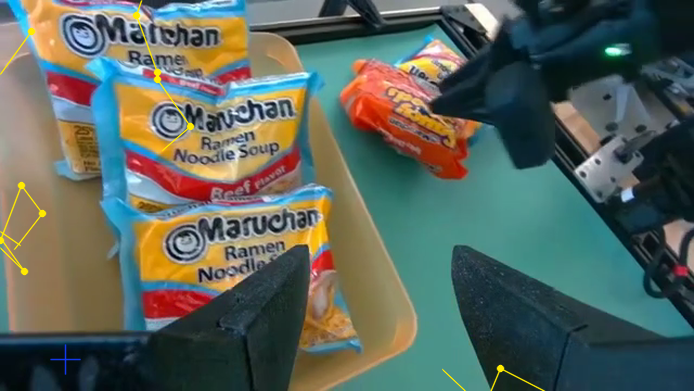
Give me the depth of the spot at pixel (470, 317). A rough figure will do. 9 cm
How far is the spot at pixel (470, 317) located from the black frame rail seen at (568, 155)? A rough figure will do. 47 cm
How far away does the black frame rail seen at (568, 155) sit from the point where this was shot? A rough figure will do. 47 cm
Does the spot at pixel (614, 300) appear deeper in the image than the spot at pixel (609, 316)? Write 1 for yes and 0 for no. 1
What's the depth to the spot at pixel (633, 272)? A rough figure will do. 42 cm
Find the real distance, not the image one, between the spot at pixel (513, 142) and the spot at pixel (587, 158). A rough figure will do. 35 cm
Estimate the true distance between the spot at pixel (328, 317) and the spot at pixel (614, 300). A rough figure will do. 35 cm
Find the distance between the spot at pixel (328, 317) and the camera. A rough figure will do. 22 cm
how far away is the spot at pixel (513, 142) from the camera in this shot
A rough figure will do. 21 cm
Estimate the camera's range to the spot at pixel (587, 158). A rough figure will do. 48 cm
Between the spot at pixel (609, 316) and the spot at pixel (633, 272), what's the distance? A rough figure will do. 46 cm
